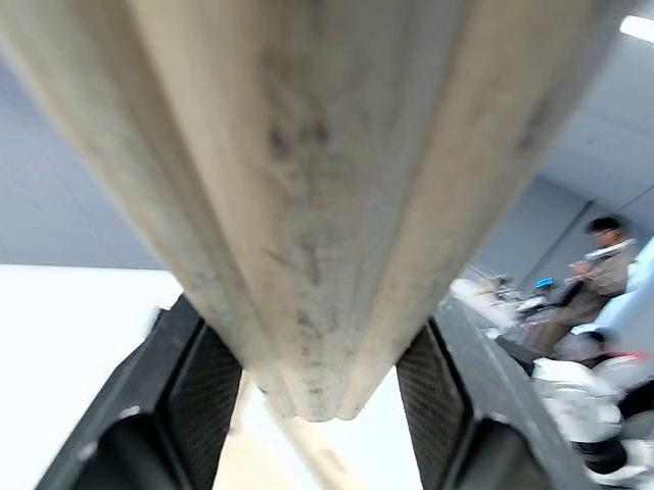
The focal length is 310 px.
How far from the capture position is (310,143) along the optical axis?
3.3cm

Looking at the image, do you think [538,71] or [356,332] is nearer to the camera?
[538,71]

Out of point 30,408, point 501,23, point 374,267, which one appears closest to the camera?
point 501,23

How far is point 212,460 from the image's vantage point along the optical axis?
6.7 centimetres

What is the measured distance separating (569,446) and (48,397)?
385mm

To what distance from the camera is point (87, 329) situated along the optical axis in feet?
1.197

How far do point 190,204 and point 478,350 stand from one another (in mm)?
57

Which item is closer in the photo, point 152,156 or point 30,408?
point 152,156

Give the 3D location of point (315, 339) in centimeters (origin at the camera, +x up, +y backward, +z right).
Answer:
(-1.6, -6.3, -0.2)

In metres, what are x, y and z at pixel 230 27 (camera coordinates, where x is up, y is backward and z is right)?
(0.021, -0.027, -0.009)

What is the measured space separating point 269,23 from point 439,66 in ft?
0.054

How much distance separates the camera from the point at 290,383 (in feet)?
0.279

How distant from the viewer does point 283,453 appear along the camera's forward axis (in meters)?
0.352

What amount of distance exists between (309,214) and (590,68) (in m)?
0.034

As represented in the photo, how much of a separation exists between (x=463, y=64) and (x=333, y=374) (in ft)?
0.218

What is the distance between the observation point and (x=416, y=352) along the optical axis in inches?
2.68

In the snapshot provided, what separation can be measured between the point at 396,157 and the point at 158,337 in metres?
0.056

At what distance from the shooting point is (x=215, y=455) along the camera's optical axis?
68mm

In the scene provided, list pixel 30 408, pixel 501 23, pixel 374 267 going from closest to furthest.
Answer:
pixel 501 23 < pixel 374 267 < pixel 30 408

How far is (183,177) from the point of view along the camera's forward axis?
3.8 centimetres

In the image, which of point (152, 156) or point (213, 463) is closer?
point (152, 156)

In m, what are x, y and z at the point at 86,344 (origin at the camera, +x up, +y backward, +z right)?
(-0.094, -0.347, -0.269)

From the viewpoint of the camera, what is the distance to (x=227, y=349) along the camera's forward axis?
0.232 feet
